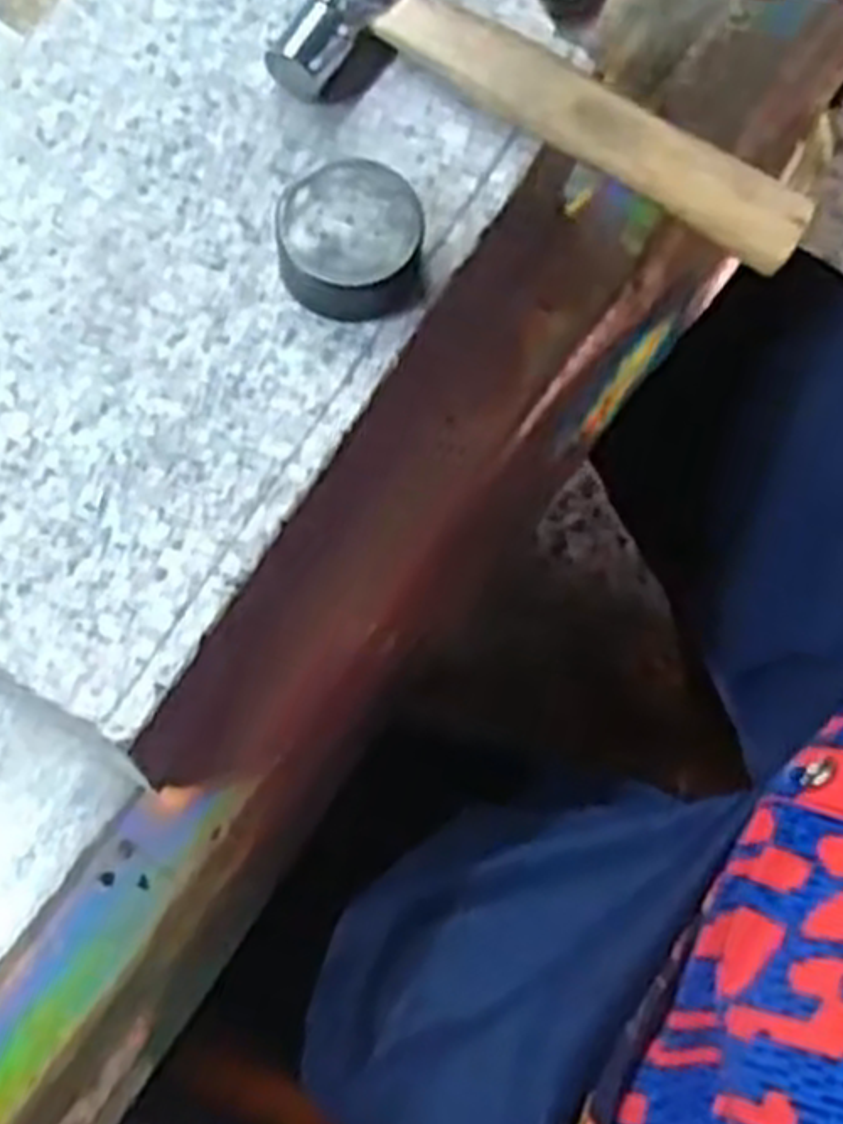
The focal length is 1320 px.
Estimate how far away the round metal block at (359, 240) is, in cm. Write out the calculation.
Opposite edges: (351, 157), (351, 323)
Physical size ~ 4.4 cm
Size in the image = 323 - 157 = 166 px
Distance from the camera = focal length * physical size / size in the image = 1320 * 4.4 / 166 = 35.0 cm
